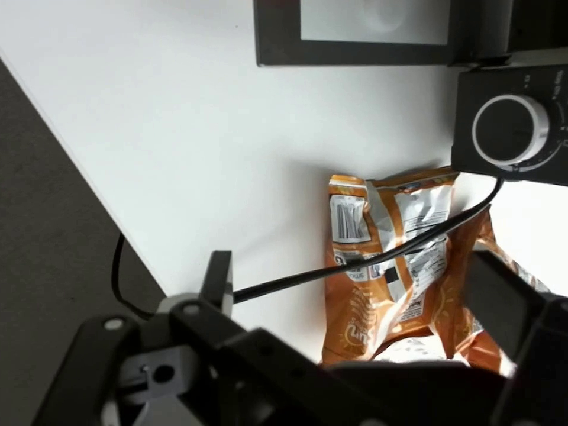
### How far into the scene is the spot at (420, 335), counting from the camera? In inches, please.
14.2

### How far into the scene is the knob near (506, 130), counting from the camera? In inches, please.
10.7

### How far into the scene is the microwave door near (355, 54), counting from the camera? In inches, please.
9.3

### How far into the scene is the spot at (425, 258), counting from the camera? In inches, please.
12.6

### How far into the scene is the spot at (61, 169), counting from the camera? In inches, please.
36.1

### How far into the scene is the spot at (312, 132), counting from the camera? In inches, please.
11.5

